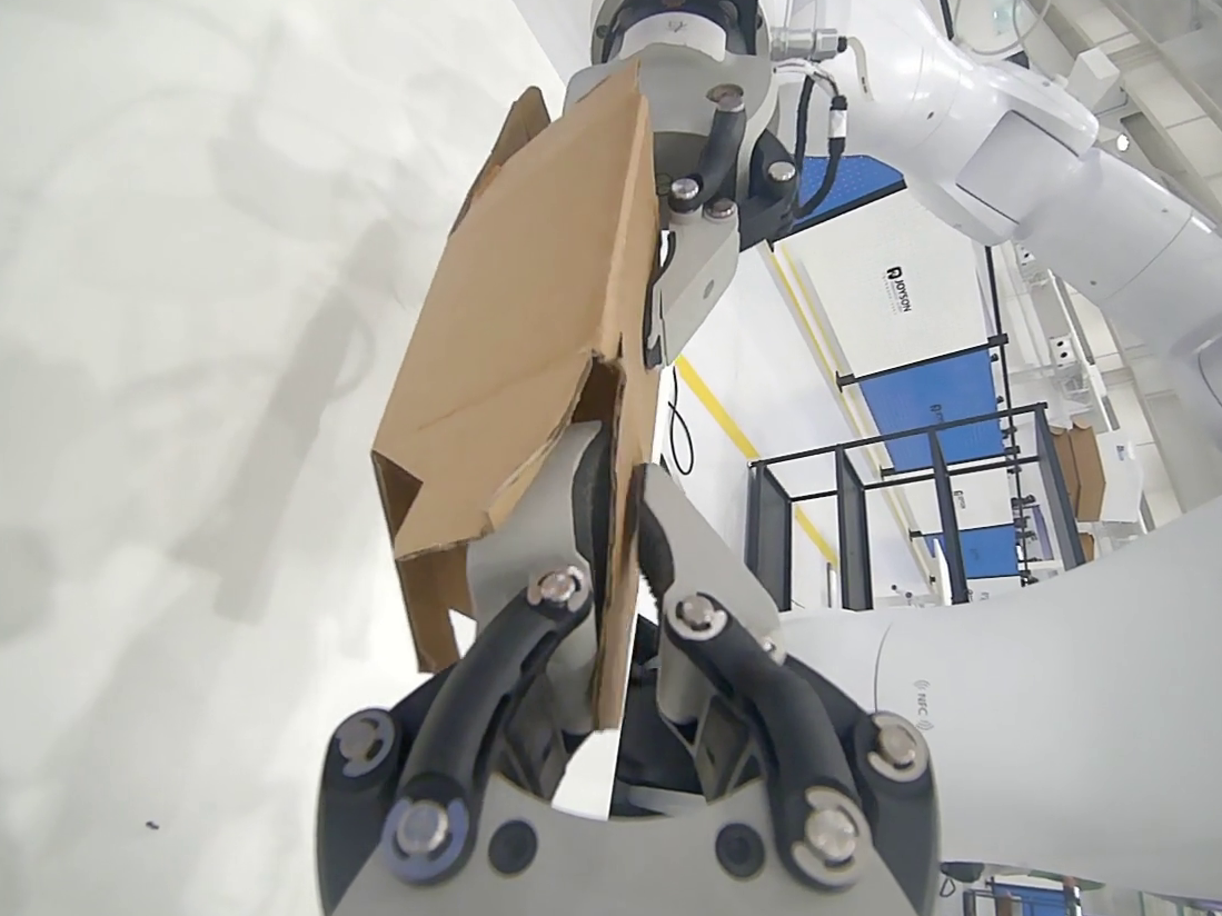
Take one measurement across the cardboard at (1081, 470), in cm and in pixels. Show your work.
Real size ≈ 29.5 cm
Edge pixels: (1073, 427), (1092, 521)
Size in the image = √((1092 - 1073)² + (521 - 427)²) = 96 px
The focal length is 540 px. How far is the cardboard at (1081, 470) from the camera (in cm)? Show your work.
Depth = focal length × real size / size in the image = 540 × 29.5 / 96 = 165.9 cm
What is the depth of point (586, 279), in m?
0.11
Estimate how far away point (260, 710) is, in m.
0.21
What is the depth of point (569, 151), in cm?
13.4
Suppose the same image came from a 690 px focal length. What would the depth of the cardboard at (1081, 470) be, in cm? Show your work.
Depth = focal length × real size / size in the image = 690 × 29.5 / 96 = 212.0 cm
